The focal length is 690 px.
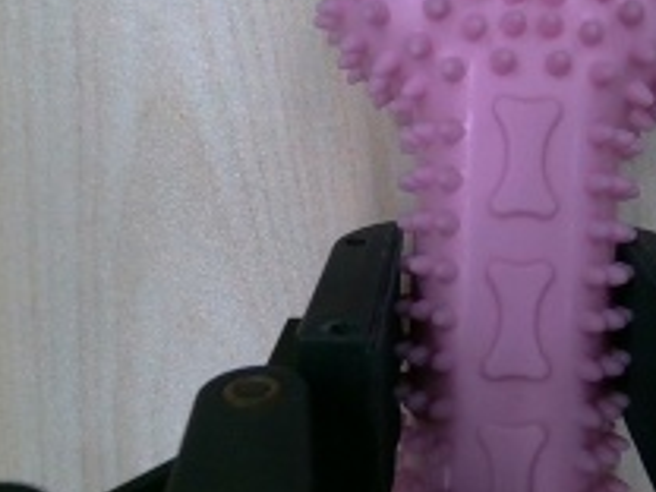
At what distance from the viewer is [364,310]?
0.239 ft

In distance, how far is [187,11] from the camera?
0.120 metres

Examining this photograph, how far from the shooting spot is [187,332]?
123 mm

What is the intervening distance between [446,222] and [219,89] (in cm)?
6.2

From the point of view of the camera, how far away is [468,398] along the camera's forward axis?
7.2 cm

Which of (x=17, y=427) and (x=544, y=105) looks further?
(x=17, y=427)

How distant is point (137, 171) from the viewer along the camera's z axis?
12.3 centimetres

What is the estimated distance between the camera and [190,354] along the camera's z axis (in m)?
0.123

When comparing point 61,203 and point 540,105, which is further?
point 61,203

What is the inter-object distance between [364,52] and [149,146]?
57 millimetres

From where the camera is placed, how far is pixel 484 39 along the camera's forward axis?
70 mm

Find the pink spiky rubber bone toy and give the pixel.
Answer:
(528, 165)

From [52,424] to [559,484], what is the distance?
92mm

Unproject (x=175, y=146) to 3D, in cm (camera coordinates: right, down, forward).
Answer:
(-2.5, -1.7, 12.2)

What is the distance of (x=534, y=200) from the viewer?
0.228 feet

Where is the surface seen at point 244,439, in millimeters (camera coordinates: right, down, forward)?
(-7, 17, 62)

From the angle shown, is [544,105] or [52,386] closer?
[544,105]
